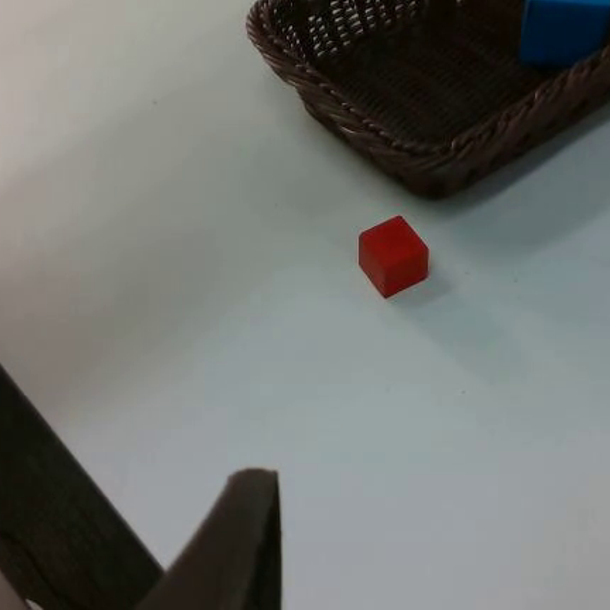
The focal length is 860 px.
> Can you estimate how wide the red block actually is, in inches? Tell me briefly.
That'd be about 1.5 inches.
